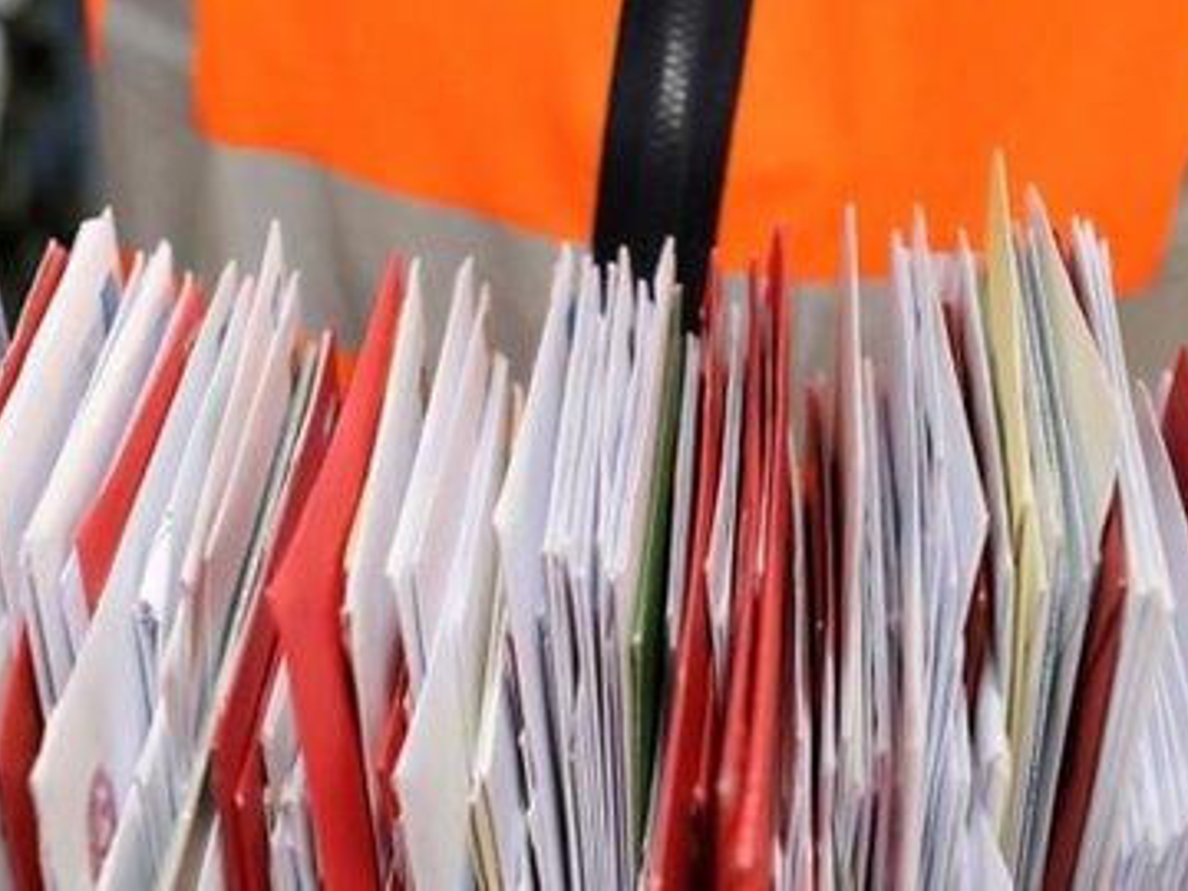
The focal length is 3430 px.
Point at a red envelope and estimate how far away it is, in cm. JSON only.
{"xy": [136, 447], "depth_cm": 94.0}
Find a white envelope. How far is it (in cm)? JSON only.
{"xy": [34, 424], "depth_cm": 93.4}
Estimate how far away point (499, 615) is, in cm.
92.5
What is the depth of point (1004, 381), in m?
0.935
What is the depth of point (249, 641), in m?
0.924
